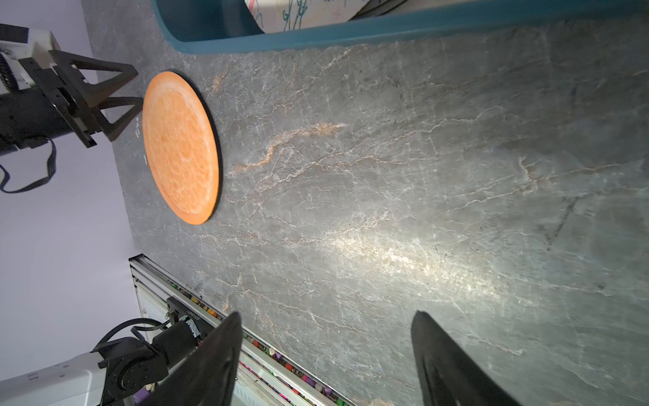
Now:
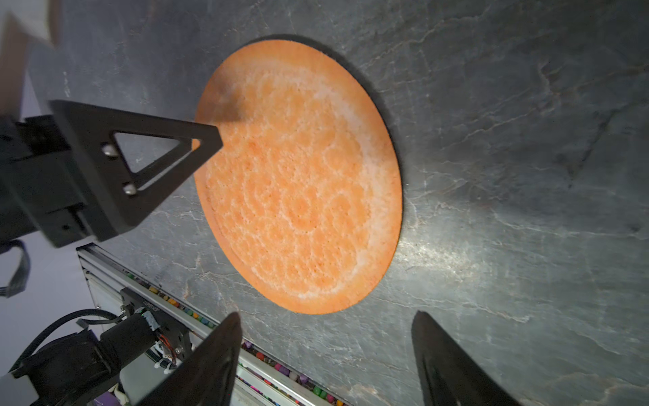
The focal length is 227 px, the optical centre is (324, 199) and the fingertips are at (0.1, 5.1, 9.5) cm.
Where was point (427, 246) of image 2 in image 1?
[436, 285]
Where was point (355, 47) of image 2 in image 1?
[378, 129]
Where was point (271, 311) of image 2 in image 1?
[302, 328]
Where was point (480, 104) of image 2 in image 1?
[476, 181]
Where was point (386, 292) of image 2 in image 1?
[402, 320]
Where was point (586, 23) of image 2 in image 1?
[552, 134]
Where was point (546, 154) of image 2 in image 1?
[529, 223]
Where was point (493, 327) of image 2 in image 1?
[493, 357]
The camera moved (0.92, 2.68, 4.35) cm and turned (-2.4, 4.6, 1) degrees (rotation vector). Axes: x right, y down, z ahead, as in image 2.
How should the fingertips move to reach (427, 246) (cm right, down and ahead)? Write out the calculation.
Match in image 1: (436, 285)
Lens distortion: small, but non-square pixels can throw off triangulation
Estimated depth ≈ 15.1 cm
Right of the camera ≈ 6.8 cm
Down from the camera ≈ 2.9 cm
Offset = (right, down, depth) - fingertips = (6.8, 2.9, 15.1) - (0.1, 5.1, 9.5) = (6.7, -2.2, 5.6) cm
Between the fingers? no
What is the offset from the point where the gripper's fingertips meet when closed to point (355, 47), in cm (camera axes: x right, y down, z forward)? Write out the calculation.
Match in image 1: (378, 129)
Lens distortion: small
Corrected for the turn = (378, 129) rotated by (2.4, -4.6, -1) degrees = (358, 119)
Parallax in y = 119 - 47 = 72 px
Pixels from centre = 119 - 199 = -80 px
Depth = (focal length × move down - pixels from centre × move ahead) / parallax = (227 × 2.68 - (-80) × 4.35) / 72 = (608.36 - (-348)) / 72 = 956.36 / 72 = 13.3 cm
Right of the camera ≈ 1.8 cm
Down from the camera ≈ -8.3 cm
Offset = (right, down, depth) - fingertips = (1.8, -8.3, 13.3) - (0.1, 5.1, 9.5) = (1.7, -13.4, 3.8) cm
Between the fingers? no
